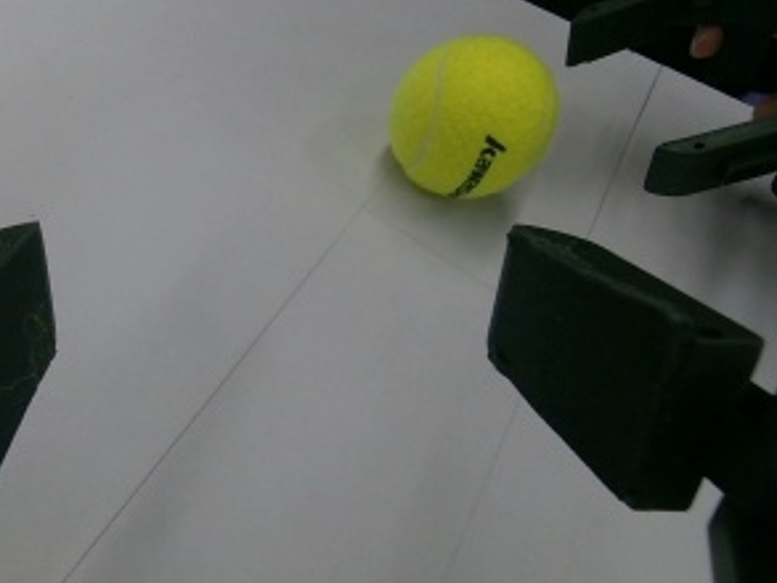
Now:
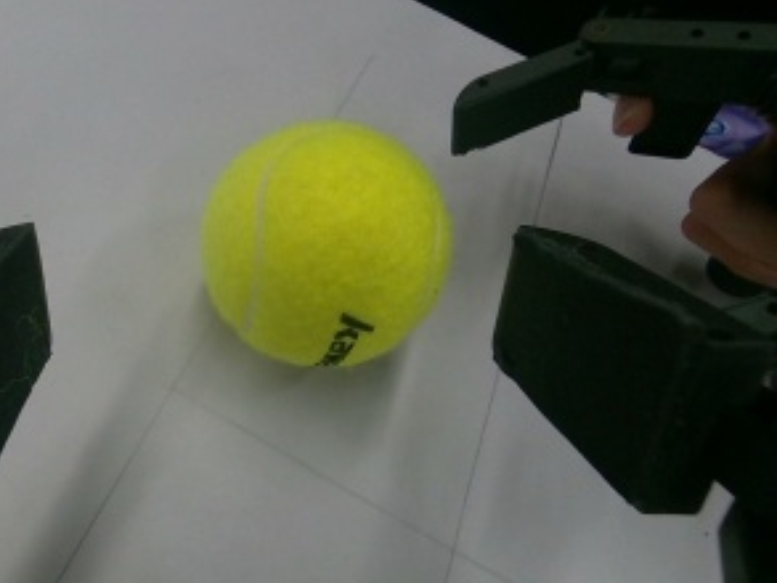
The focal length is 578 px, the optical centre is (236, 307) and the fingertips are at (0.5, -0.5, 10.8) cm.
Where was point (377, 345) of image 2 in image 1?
[504, 177]
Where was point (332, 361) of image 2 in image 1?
[474, 180]
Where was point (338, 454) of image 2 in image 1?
[473, 259]
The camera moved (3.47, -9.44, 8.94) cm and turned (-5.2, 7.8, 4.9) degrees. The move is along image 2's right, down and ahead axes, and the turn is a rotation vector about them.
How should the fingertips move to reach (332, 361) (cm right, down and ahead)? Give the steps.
Match in image 1: (474, 180)
Lens distortion: small
Corrected for the turn = (474, 180) rotated by (5.2, -7.8, -4.9) degrees = (378, 114)
Parallax in y = 114 − 361 = -247 px
Pixels from centre = 114 − 307 = -193 px
Depth = (focal length × move down − pixels from centre × move ahead) / parallax = (578 × (-9.44) − (-193) × 8.94) / (-247) = (-5456.32 − (-1725.42)) / (-247) = -3730.9 / (-247) = 15.1 cm
Right of the camera = (x − centre x) × depth / focal length = (332 − 236) × 15.1 / 578 = 2.5 cm
Down from the camera = (y − centre y) × depth / focal length = (361 − 307) × 15.1 / 578 = 1.4 cm
From the fingertips = (right, down, depth) − fingertips = (2.5, 1.4, 15.1) − (0.5, -0.5, 10.8) = (2.0, 1.9, 4.3) cm
Between the fingers? no
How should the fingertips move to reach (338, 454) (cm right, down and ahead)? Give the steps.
Match in image 1: (473, 259)
Lens distortion: small
Corrected for the turn = (473, 259) rotated by (5.2, -7.8, -4.9) degrees = (381, 193)
Parallax in y = 193 − 454 = -261 px
Pixels from centre = 193 − 307 = -114 px
Depth = (focal length × move down − pixels from centre × move ahead) / parallax = (578 × (-9.44) − (-114) × 8.94) / (-261) = (-5456.32 − (-1019.16)) / (-261) = -4437.16 / (-261) = 17.0 cm
Right of the camera = (x − centre x) × depth / focal length = (338 − 236) × 17.0 / 578 = 3.0 cm
Down from the camera = (y − centre y) × depth / focal length = (454 − 307) × 17.0 / 578 = 4.3 cm
From the fingertips = (right, down, depth) − fingertips = (3.0, 4.3, 17.0) − (0.5, -0.5, 10.8) = (2.5, 4.8, 6.2) cm
Between the fingers? no
